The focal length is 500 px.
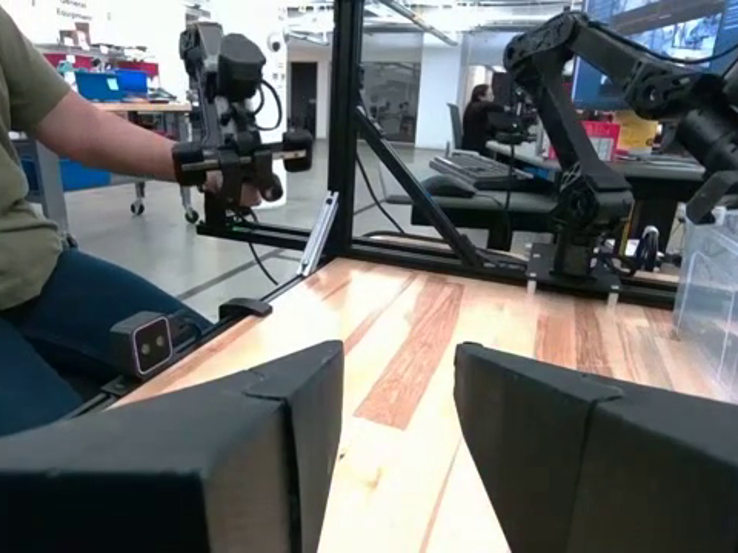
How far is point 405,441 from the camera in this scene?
38.9cm

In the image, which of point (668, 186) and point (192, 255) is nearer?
point (668, 186)

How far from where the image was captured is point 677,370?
0.52m

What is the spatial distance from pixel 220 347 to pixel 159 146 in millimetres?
299

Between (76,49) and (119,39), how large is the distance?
33.4 centimetres

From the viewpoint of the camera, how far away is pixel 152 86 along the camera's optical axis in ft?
11.68

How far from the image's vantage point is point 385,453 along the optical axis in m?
0.37

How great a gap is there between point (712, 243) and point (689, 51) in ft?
2.40

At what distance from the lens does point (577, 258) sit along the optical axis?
71.9 centimetres

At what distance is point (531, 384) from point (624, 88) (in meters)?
0.65

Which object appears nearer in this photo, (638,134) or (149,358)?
(149,358)

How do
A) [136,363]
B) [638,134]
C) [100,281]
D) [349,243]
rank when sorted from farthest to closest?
[638,134] → [349,243] → [100,281] → [136,363]

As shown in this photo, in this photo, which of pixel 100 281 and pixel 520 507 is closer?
pixel 520 507

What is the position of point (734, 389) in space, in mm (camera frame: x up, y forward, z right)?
(-100, 450, 324)

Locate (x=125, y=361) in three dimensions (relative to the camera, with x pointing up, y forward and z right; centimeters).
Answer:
(-7.4, 42.5, -21.0)

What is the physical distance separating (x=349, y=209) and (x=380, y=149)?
0.364ft

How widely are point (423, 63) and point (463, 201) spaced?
395.9cm

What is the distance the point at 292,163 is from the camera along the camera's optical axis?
0.60m

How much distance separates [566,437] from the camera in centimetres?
6.9

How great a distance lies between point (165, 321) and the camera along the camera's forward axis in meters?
0.45

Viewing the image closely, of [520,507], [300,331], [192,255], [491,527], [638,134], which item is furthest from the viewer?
[192,255]

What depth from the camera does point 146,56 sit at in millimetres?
3575

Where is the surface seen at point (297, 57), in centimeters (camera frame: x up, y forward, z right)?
(194.6, 444.6, -63.8)
